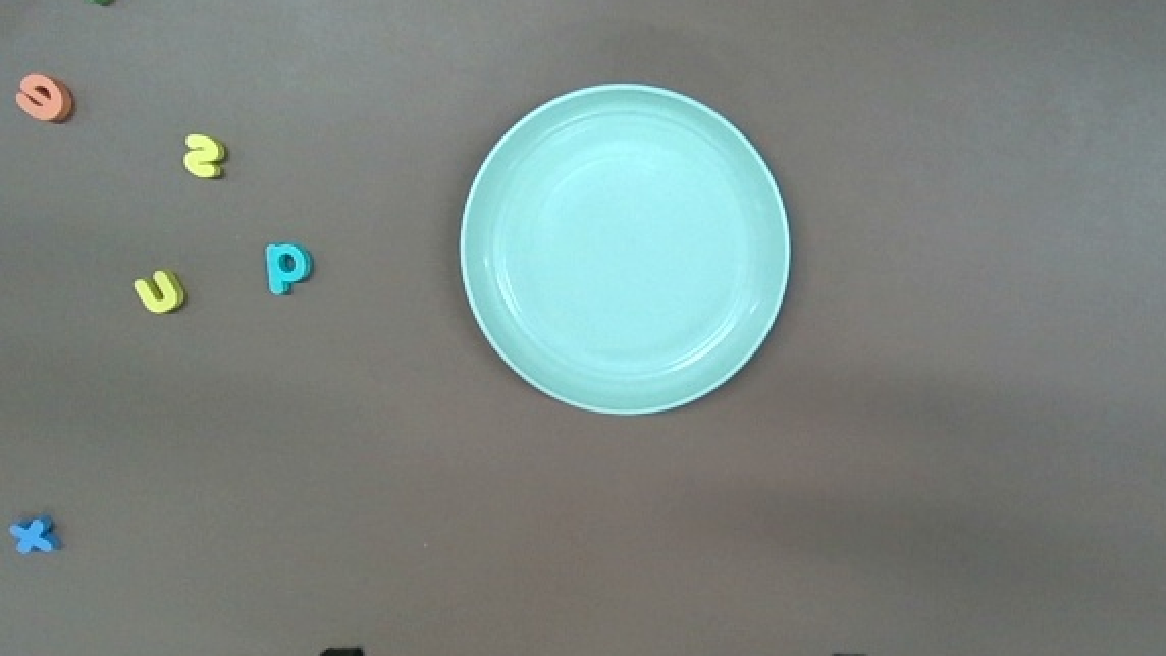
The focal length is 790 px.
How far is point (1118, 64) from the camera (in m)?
0.47
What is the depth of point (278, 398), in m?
0.53
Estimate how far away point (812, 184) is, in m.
0.49
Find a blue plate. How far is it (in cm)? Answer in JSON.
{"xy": [626, 227], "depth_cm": 49.3}
